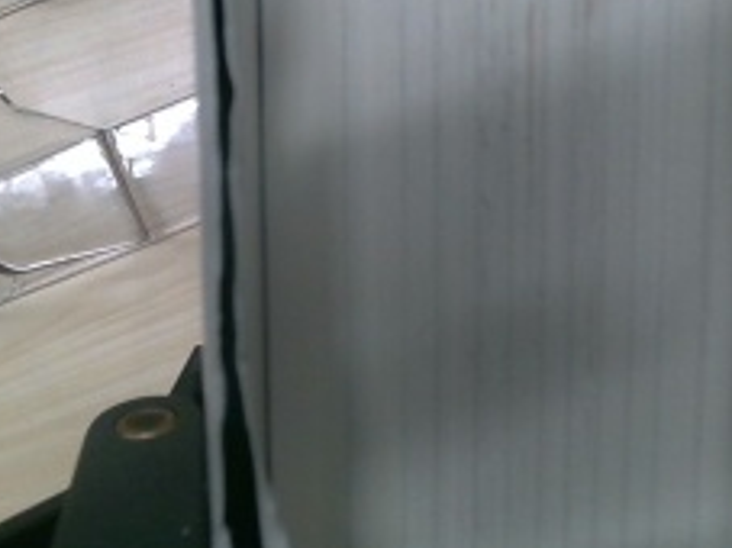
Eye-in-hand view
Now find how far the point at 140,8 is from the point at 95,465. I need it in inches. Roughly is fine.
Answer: 9 in
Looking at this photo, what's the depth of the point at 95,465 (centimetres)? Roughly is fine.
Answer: 7 cm
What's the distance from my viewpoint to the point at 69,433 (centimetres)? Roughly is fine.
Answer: 28 cm
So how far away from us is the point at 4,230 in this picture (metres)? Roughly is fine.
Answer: 0.27 m
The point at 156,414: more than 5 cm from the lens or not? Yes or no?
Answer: Yes
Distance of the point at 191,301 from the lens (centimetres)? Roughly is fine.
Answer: 28 cm
